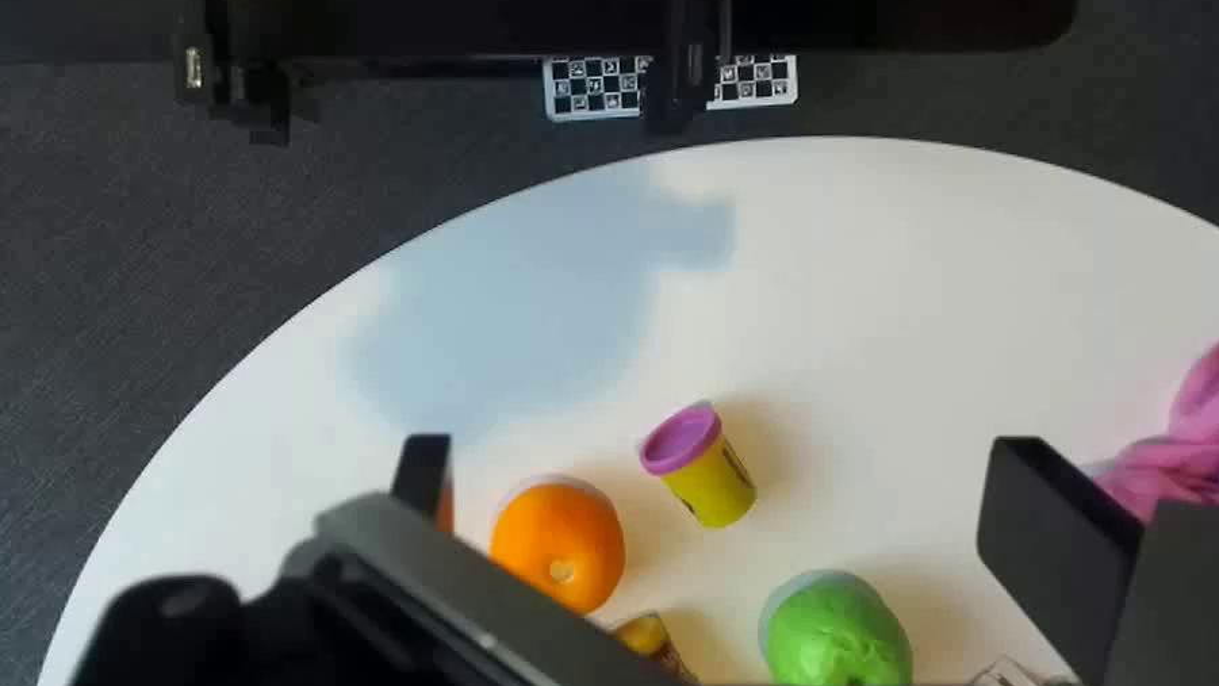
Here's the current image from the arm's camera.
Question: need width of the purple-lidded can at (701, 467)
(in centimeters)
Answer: Around 4.1 centimeters.

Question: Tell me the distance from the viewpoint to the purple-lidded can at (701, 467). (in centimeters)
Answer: Around 53.5 centimeters.

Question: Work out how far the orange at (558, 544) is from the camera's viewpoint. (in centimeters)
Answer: Around 53.8 centimeters.

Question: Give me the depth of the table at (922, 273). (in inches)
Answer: Around 21.9 inches.

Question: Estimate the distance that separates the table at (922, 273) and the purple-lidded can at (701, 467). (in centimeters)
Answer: Around 16.6 centimeters.

